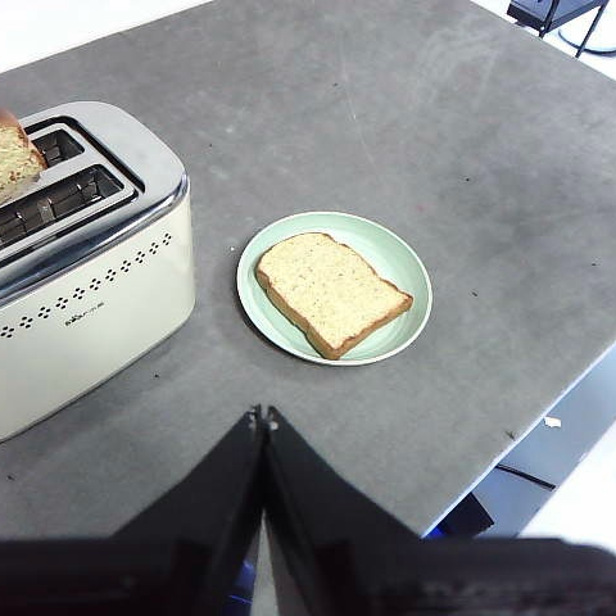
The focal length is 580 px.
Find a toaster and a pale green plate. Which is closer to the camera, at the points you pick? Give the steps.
Toaster: pixel (0, 315), depth ≈ 37.9 cm
Pale green plate: pixel (385, 250), depth ≈ 65.0 cm
Compare the depths: 37.9 < 65.0
Answer: toaster
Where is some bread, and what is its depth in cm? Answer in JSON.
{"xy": [313, 276], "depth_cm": 60.2}
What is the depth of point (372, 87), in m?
0.840
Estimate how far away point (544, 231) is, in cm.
69.0
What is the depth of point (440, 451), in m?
0.517
